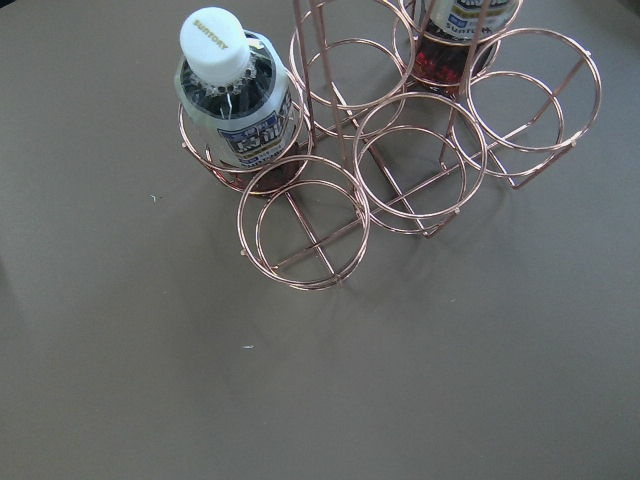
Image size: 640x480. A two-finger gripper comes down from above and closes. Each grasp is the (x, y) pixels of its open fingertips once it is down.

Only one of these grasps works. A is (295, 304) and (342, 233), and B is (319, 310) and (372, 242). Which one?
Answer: B

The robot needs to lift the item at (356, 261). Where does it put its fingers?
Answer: [[320, 300], [357, 243]]

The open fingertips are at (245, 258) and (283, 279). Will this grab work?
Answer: No

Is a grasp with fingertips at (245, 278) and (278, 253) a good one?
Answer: Yes

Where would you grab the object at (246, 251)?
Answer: [[248, 275], [274, 255]]

